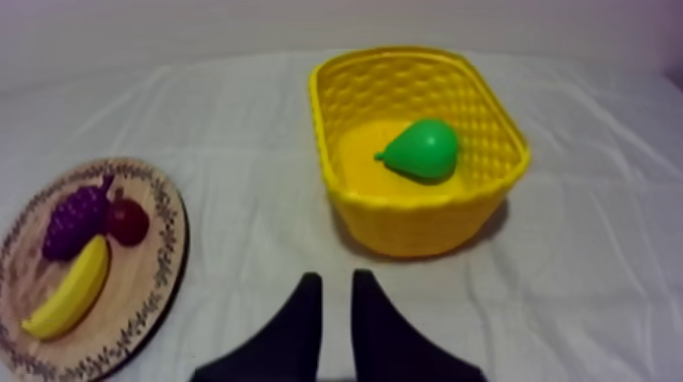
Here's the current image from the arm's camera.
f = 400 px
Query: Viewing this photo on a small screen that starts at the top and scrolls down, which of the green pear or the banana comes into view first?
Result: the green pear
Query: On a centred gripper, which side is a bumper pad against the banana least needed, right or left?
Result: right
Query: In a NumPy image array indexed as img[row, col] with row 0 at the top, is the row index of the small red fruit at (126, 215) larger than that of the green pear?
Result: yes
